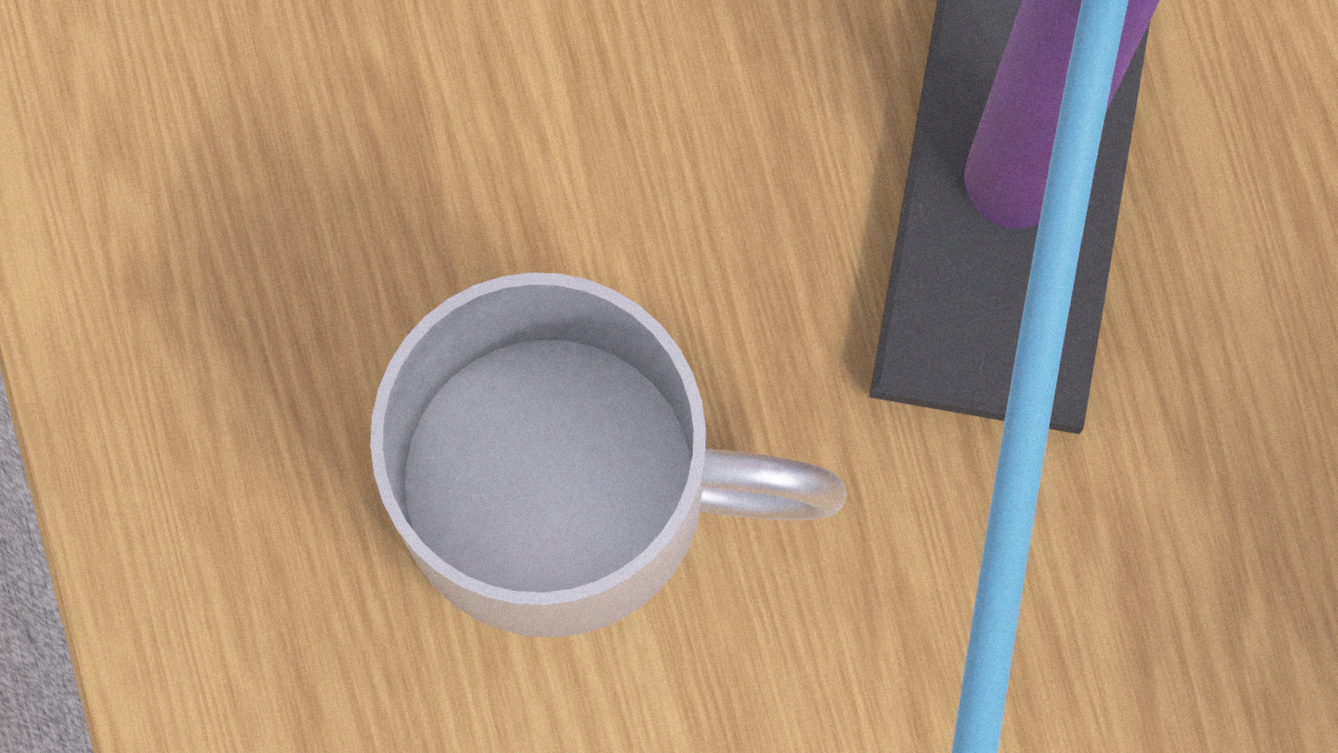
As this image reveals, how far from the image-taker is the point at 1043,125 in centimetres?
97.1

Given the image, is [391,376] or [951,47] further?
[951,47]

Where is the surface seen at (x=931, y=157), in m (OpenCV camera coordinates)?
(0.070, -0.058, 1.098)

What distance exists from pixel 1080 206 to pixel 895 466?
24.9 centimetres

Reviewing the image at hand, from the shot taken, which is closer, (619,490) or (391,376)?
(391,376)

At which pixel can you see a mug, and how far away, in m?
(559, 456), 1.097 m

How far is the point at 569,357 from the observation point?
110.1 centimetres

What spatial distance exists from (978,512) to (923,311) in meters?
0.056

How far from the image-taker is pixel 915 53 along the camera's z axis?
1.117 meters

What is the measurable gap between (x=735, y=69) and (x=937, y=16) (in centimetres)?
5.7

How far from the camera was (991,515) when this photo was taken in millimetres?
858

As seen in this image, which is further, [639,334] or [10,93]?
[10,93]

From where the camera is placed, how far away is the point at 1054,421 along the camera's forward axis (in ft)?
3.571

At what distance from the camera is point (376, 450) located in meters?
1.011

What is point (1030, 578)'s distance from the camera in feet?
3.595

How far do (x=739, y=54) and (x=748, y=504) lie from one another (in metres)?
0.128

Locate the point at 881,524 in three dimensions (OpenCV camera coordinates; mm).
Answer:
(57, 39, 1098)

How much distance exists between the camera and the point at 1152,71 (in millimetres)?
1117
